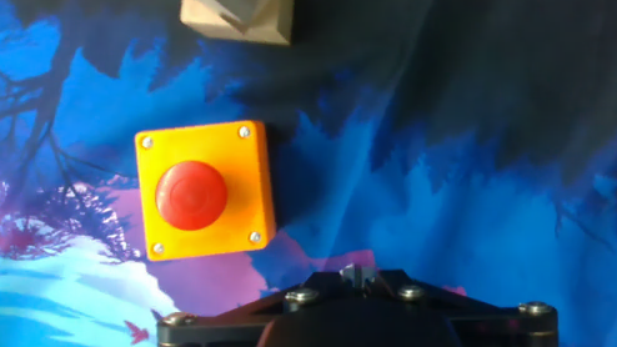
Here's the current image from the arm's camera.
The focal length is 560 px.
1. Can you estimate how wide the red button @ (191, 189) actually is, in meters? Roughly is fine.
0.04 meters
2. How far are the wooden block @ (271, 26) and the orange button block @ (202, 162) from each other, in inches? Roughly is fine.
4 inches
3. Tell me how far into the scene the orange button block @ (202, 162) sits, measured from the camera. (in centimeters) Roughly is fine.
32 centimeters
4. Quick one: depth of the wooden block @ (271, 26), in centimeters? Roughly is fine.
35 centimeters
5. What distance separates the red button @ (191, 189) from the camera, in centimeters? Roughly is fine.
32 centimeters
